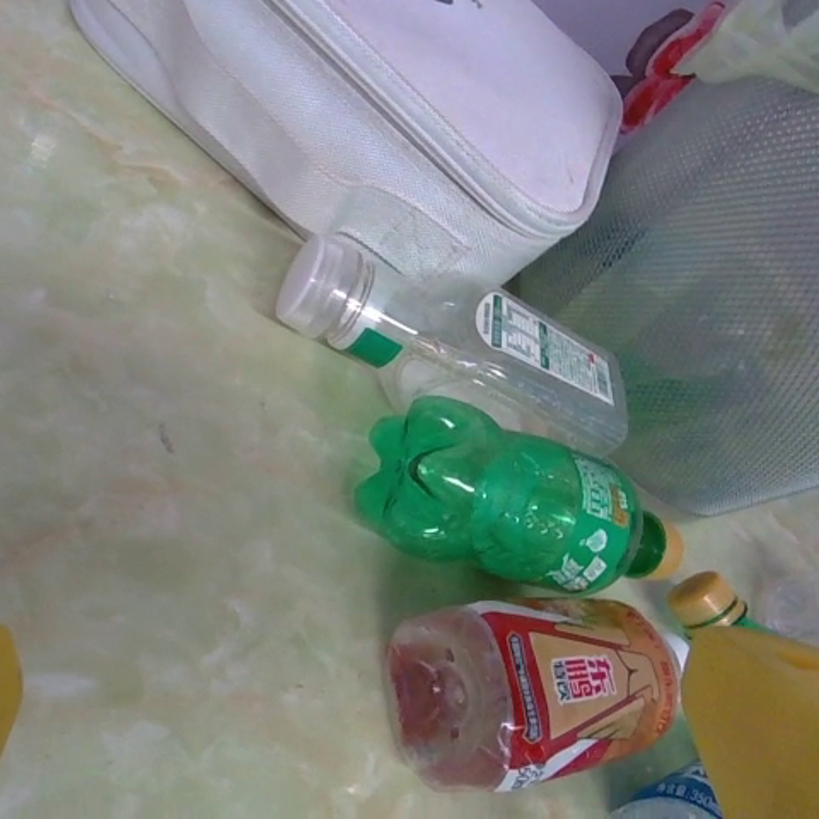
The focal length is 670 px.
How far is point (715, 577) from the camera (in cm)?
32.7
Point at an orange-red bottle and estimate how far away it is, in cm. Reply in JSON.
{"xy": [529, 691], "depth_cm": 20.5}
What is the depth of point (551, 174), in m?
0.292
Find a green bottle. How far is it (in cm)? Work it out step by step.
Position in the image: (512, 495)
Edge pixels: (488, 571), (524, 434)
Size in pixels = sqrt((524 - 488)^2 + (571 - 434)^2) = 142 px
Physical size ≈ 5.5 cm
Depth = focal length * physical size / size in pixels = 670 * 5.5 / 142 = 26.0 cm
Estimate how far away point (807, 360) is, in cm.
28.0
